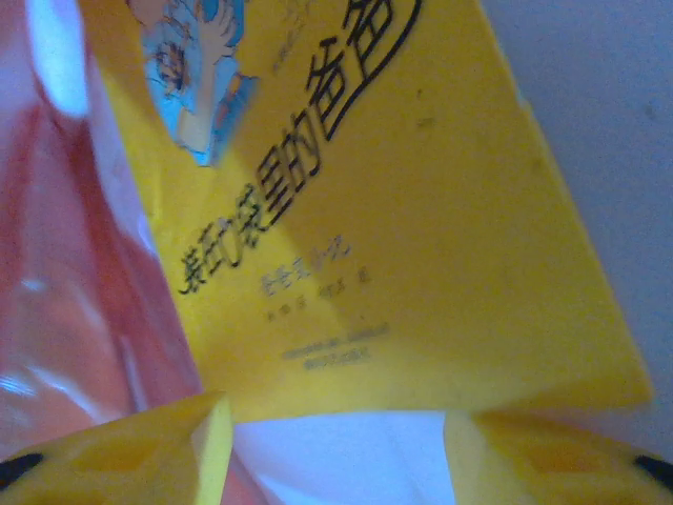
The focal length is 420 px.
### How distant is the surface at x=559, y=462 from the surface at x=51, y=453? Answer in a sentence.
A string stretched from the surface at x=51, y=453 to the surface at x=559, y=462 would measure 0.083 metres.

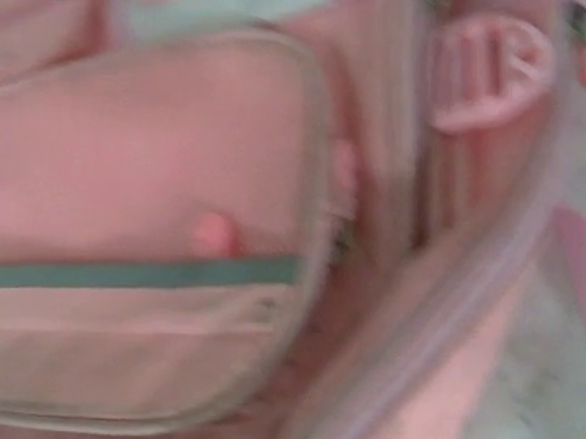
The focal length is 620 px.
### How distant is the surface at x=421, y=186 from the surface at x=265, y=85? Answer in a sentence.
A string stretched from the surface at x=265, y=85 to the surface at x=421, y=186 would measure 0.065 metres.

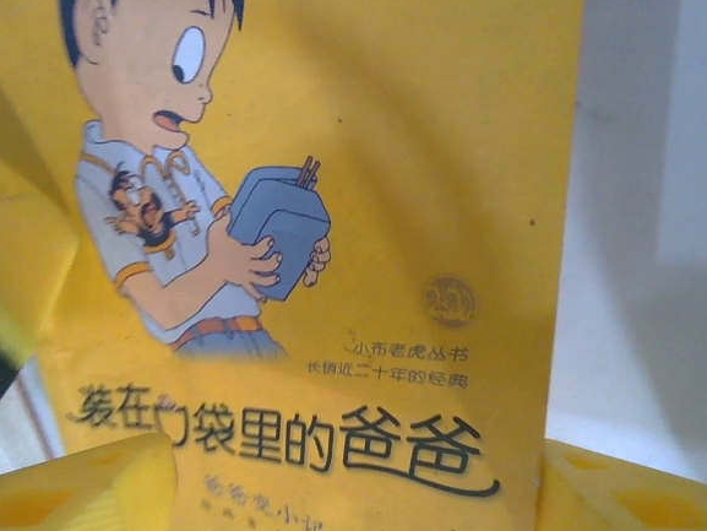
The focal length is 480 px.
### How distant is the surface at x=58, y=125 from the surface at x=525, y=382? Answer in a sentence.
A string stretched from the surface at x=525, y=382 to the surface at x=58, y=125 would measure 0.118 metres.

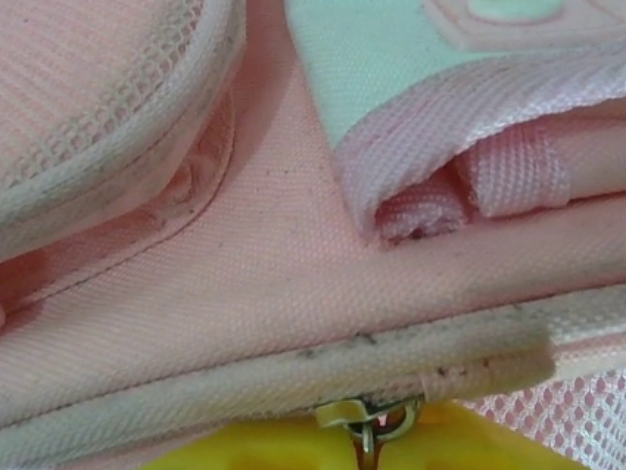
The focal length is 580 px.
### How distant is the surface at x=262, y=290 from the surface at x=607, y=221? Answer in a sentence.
A string stretched from the surface at x=607, y=221 to the surface at x=262, y=290 would measure 0.046 metres.

